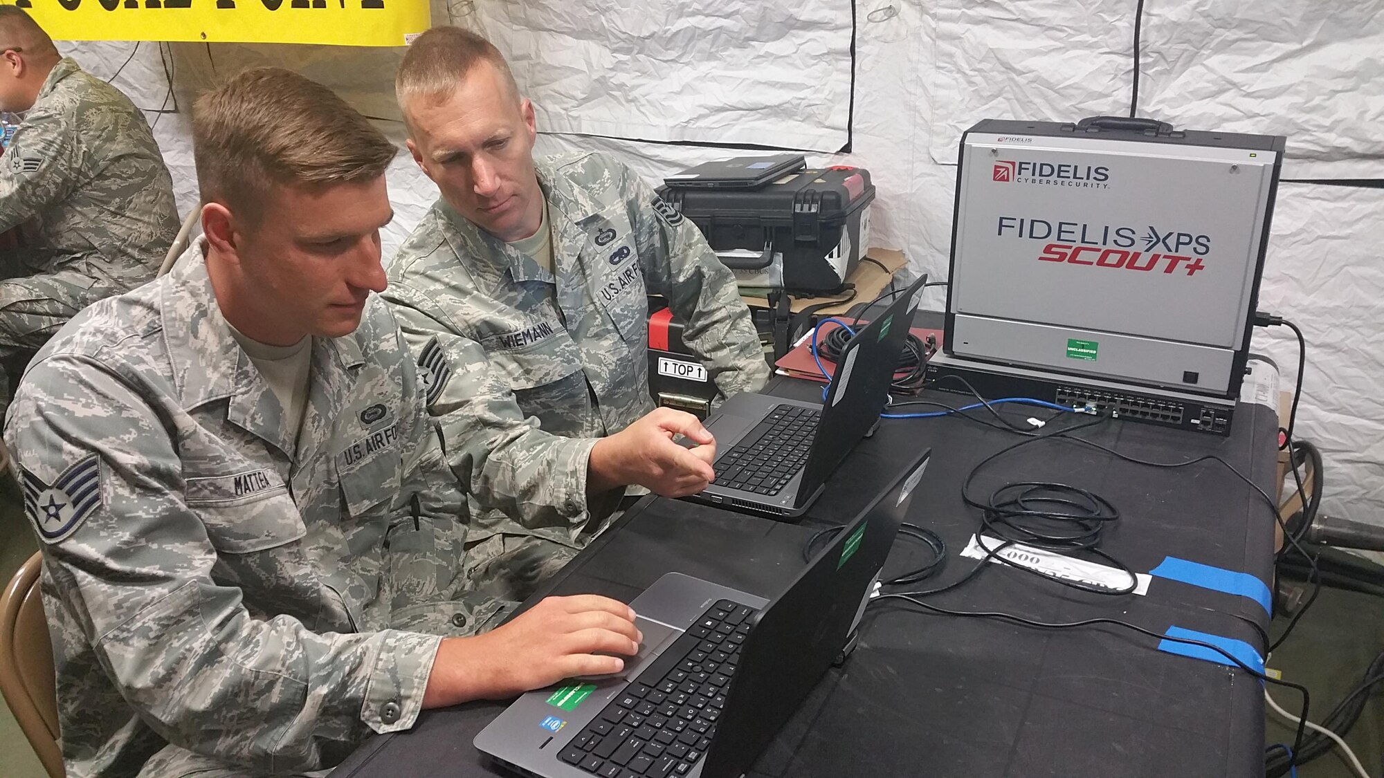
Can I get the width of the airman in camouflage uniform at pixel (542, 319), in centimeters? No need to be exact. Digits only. 49
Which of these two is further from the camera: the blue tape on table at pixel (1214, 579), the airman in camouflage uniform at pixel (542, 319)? airman in camouflage uniform
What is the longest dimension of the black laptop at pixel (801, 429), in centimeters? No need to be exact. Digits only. 39
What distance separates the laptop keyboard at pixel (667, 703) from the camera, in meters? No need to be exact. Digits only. 1.14
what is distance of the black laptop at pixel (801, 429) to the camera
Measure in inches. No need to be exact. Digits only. 65
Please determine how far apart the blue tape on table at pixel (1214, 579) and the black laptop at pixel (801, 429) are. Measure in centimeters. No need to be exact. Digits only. 55
